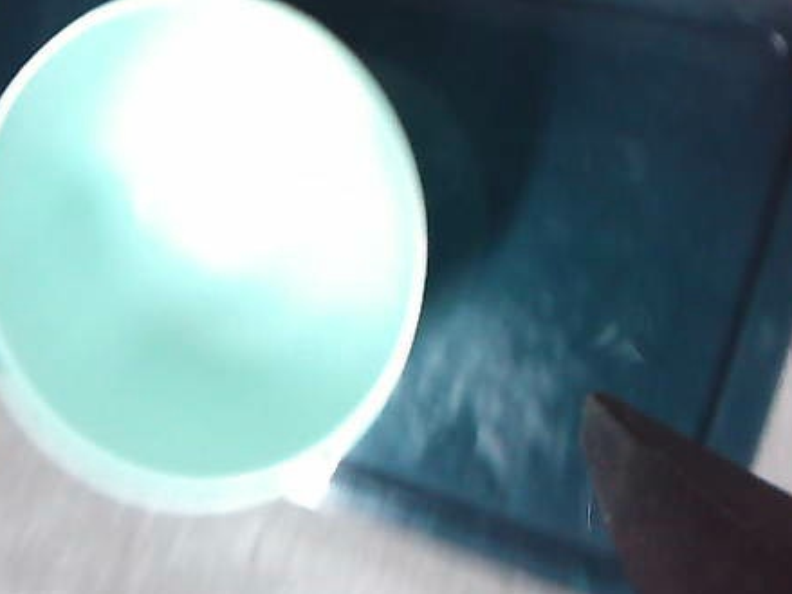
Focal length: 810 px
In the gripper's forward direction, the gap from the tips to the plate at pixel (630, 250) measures 93mm.
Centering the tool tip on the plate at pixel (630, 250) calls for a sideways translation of 90mm right.
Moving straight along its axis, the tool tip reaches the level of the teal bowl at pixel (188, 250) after 125mm.
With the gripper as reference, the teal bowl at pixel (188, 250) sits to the left.
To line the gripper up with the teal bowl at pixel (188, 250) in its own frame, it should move 30mm left and 24mm down.
